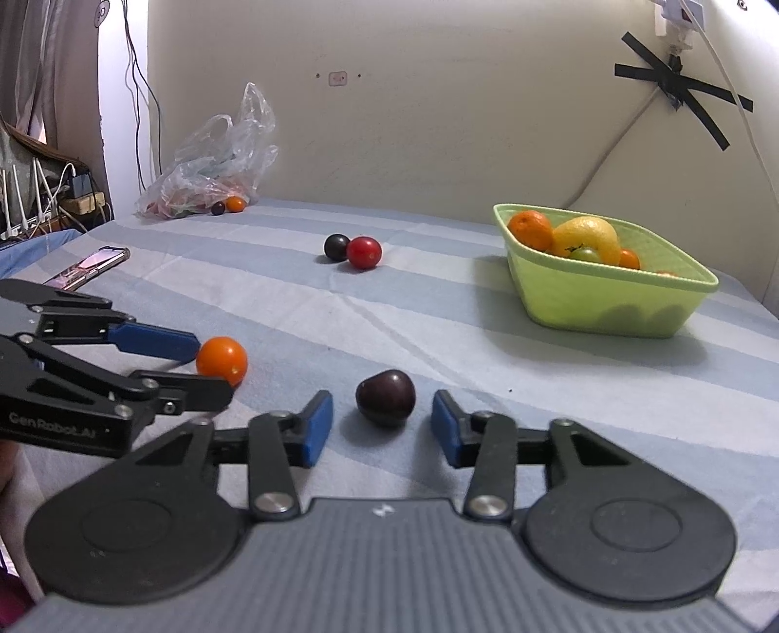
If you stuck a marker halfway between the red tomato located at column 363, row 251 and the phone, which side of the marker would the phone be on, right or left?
left
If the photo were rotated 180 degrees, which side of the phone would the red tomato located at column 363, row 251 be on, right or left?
left
